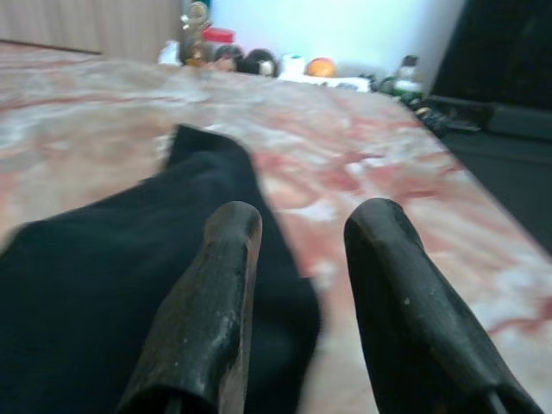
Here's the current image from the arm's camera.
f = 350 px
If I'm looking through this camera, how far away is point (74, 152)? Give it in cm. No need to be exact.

31 centimeters

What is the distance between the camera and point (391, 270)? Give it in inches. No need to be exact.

3 inches

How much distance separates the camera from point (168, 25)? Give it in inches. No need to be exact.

38 inches

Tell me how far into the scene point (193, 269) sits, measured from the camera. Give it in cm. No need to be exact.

7 centimeters

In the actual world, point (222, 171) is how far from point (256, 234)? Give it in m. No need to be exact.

0.16 meters

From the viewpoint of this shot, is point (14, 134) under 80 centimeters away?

yes

